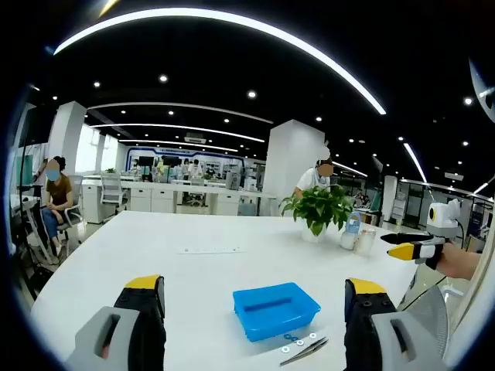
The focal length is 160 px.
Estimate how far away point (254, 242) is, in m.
0.719
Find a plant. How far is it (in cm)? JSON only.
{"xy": [320, 206], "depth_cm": 72.9}
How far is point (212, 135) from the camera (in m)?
4.684
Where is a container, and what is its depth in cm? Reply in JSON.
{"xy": [272, 311], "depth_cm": 31.7}
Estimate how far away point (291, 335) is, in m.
0.246
